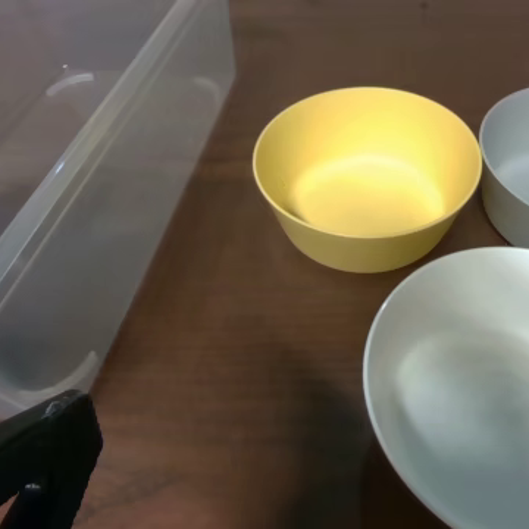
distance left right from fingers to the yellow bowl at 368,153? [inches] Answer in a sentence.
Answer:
With respect to the gripper tips, the lateral displacement of the yellow bowl at 368,153 is 1.2 inches to the right.
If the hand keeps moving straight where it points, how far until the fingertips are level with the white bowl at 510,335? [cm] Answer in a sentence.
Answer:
The fingertips would draw even with the white bowl at 510,335 after a forward move of 11.9 centimetres.
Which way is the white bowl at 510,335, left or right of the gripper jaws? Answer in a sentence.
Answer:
In the photo, the white bowl at 510,335 is found to the right of the gripper.
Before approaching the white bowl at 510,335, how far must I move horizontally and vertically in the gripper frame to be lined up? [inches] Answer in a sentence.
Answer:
The in-plane displacement from the gripper axis to the white bowl at 510,335 amounts to 3.5 inches to the right and 2.1 inches down.
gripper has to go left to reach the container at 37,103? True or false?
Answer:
True.
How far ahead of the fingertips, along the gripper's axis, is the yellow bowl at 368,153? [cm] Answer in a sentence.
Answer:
Measured along the approach axis, the fingertips are short of the yellow bowl at 368,153 by 23.4 centimetres.
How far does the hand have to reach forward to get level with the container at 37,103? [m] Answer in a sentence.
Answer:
In the gripper's forward direction, the gap from the tips to the container at 37,103 measures 0.321 metres.
